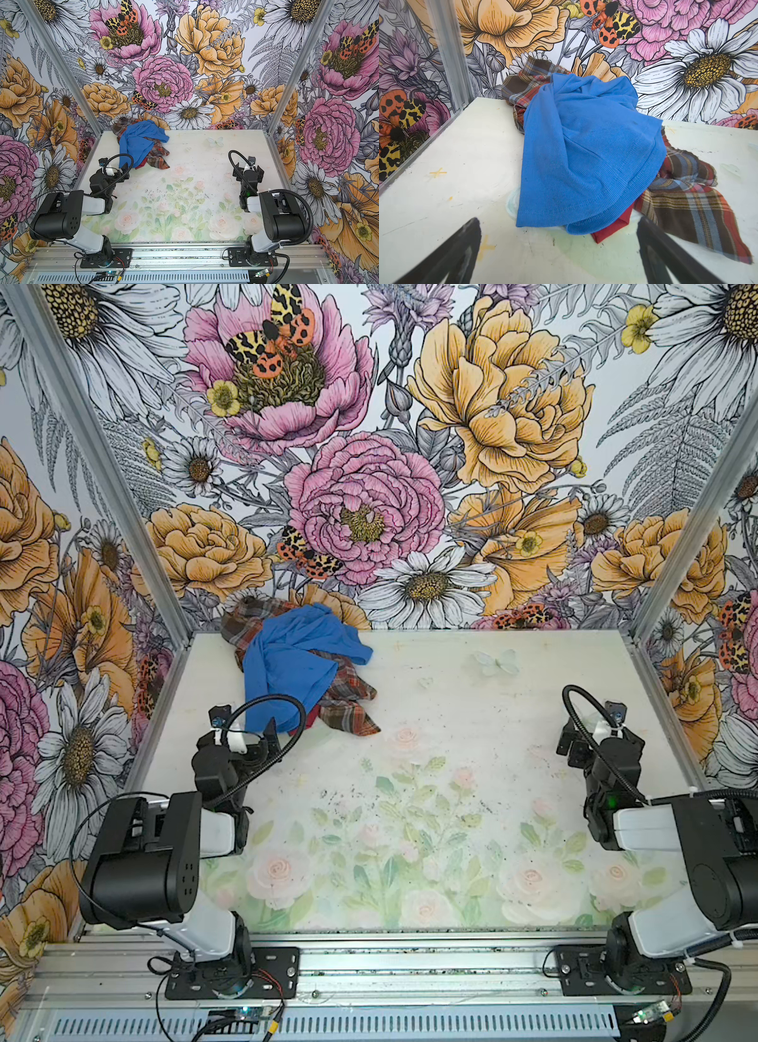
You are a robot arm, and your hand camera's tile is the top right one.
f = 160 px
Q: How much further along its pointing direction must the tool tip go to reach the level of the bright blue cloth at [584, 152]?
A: About 4.4 inches, forward only.
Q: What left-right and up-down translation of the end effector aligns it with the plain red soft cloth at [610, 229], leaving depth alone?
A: Move 2.6 inches right and 3.9 inches down to align with the plain red soft cloth at [610, 229].
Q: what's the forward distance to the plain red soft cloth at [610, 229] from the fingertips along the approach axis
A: About 2.7 inches.
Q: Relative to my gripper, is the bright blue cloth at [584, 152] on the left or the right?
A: Hmm, right.
